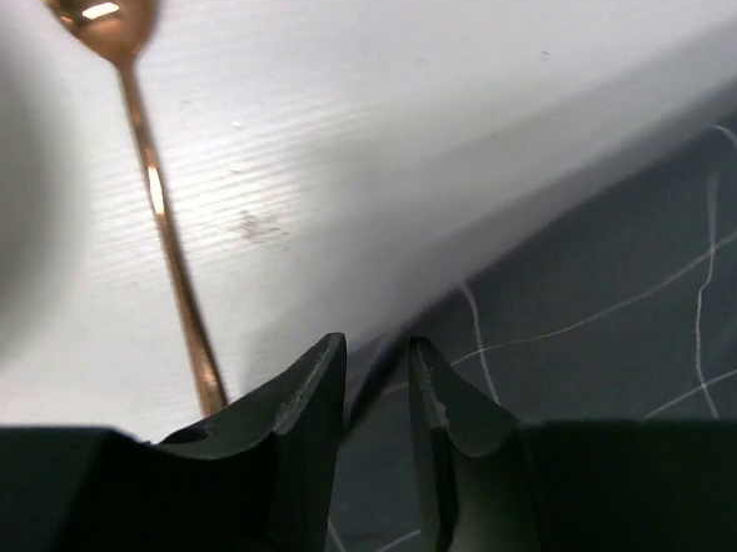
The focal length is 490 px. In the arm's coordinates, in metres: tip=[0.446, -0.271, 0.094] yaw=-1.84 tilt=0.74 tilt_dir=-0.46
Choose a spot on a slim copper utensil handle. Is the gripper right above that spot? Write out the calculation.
Slim copper utensil handle: pixel (213, 397)
Going straight down, the gripper lands at: (356, 305)
Gap right in the picture ≈ -0.063 m
Gap up in the picture ≈ -0.040 m
Picture right, in the arm's axes = (cos(yaw), sin(yaw)) = (cos(-1.84), sin(-1.84)) = (-0.266, -0.964)
Picture up, in the arm's axes = (-sin(yaw), cos(yaw)) = (0.964, -0.266)
Move = gap right * picture right + gap up * picture up = -0.063 * (-0.266, -0.964) + (-0.040) * (0.964, -0.266) = (-0.022, 0.071) m
Goal = tip + move = (0.446, -0.271) + (-0.022, 0.071) = (0.424, -0.200) m
Length of the move = sqrt((-0.022)^2 + 0.071^2) = 0.074 m
Lined up (within 0.02 m)? 0.074 >= 0.02, so no
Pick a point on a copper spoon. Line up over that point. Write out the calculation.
Copper spoon: pixel (109, 15)
Going straight down, the gripper lands at: (356, 305)
Gap right in the picture ≈ -0.087 m
Gap up in the picture ≈ 0.108 m
Picture right, in the arm's axes = (cos(yaw), sin(yaw)) = (cos(-1.84), sin(-1.84)) = (-0.266, -0.964)
Picture up, in the arm's axes = (-sin(yaw), cos(yaw)) = (0.964, -0.266)
Move = gap right * picture right + gap up * picture up = -0.087 * (-0.266, -0.964) + 0.108 * (0.964, -0.266) = (0.127, 0.055) m
Goal = tip + move = (0.446, -0.271) + (0.127, 0.055) = (0.573, -0.216) m
Length of the move = sqrt(0.127^2 + 0.055^2) = 0.138 m
Already lined up (within 0.02 m)? 0.138 >= 0.02, so no
